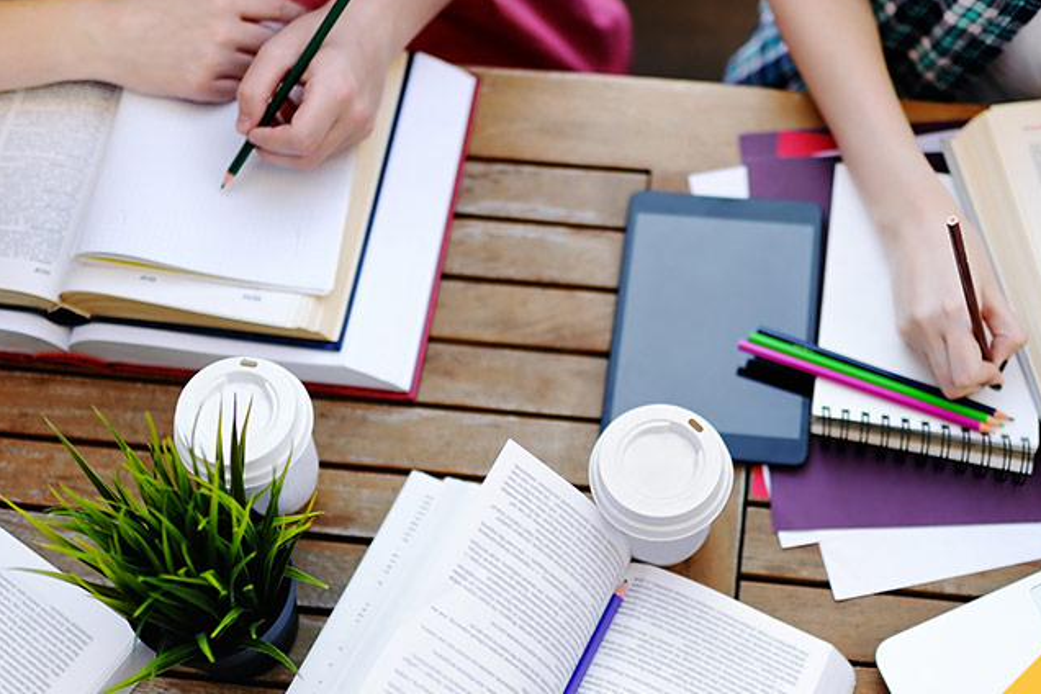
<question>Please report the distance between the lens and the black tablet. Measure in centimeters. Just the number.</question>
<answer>99.3</answer>
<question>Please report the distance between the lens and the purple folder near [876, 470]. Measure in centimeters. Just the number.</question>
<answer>94.6</answer>
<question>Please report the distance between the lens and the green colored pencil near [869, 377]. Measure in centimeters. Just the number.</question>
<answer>94.8</answer>
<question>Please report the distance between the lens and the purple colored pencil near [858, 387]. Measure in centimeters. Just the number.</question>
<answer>94.6</answer>
